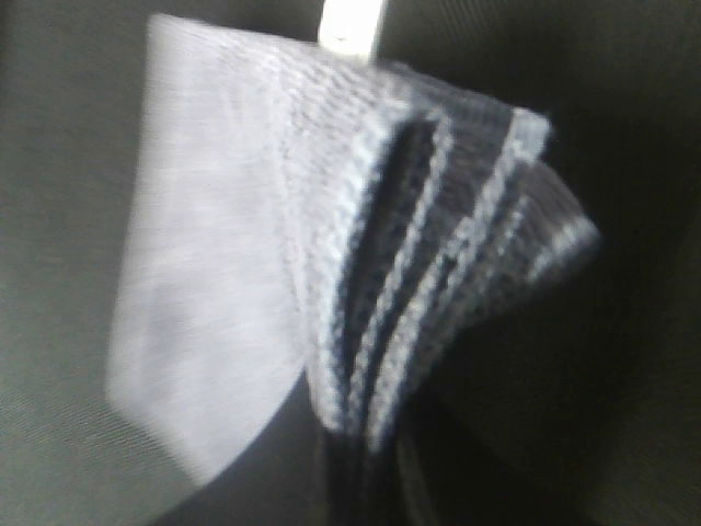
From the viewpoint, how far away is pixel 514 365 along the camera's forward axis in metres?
0.160

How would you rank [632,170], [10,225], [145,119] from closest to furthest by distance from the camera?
[632,170]
[145,119]
[10,225]

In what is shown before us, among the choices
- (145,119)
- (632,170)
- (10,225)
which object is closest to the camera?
(632,170)

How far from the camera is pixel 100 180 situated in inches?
10.60

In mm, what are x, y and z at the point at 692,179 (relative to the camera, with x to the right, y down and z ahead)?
(82, -16, 133)

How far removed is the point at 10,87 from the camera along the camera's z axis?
1.017ft

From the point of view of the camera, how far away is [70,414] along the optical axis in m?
0.293

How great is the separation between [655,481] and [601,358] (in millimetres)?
33

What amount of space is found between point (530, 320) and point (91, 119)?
0.744 ft

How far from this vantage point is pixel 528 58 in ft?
0.495

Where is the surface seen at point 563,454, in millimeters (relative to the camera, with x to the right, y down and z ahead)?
(59, 59, 154)

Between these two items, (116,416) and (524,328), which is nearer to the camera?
(524,328)

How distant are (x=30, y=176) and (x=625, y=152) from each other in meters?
0.296

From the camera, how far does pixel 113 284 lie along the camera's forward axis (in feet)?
0.878

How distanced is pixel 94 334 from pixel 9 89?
0.150 meters

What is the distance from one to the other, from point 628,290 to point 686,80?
53mm

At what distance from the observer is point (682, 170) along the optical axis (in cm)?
13.4

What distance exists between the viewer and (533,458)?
0.522ft

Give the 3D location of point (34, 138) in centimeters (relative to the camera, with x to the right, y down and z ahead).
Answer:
(-17.1, -5.7, 29.9)

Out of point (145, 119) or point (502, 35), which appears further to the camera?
point (145, 119)

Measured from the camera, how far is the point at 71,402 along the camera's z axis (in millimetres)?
293

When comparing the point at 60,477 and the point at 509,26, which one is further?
the point at 60,477

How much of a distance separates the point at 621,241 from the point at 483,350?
5.0 cm
